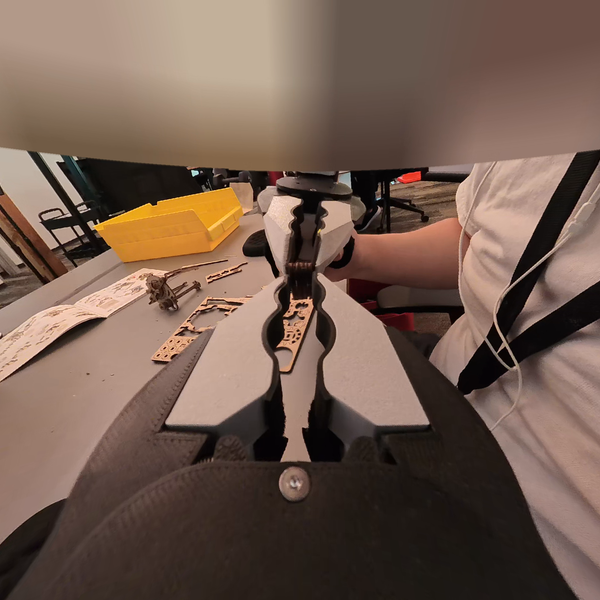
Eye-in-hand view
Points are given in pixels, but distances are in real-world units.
Q: How long would a straight line from point [273, 392] to point [315, 465] be?
A: 2.4cm
Q: Quick one: depth of point [359, 435]?
A: 6.6cm
Q: Which one is more distant from the lens: point [103, 295] or point [308, 538]?
A: Point [103, 295]
Q: Find the distance between point [315, 465] and the camera.
A: 5.3cm
